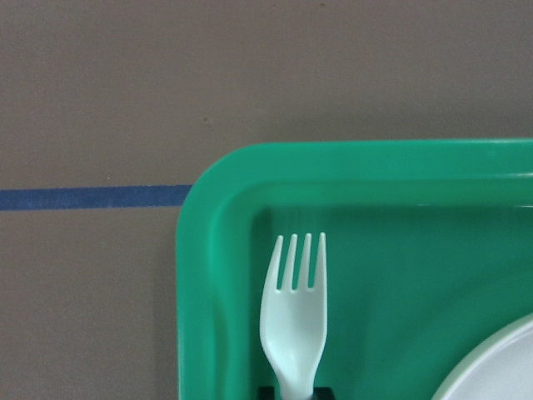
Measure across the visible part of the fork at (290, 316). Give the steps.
Actual size ~ 2.6 cm
Edges: (261, 316), (326, 316)
Size in the image = 326 - 261 = 65 px
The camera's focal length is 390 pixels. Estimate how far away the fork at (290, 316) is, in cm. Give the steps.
Distance from the camera = focal length * actual size / size in the image = 390 * 2.6 / 65 = 15.6 cm
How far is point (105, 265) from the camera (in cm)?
18.2
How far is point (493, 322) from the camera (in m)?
0.167
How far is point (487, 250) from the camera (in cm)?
16.6
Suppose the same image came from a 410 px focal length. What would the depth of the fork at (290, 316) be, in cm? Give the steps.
Distance from the camera = focal length * actual size / size in the image = 410 * 2.6 / 65 = 16.4 cm
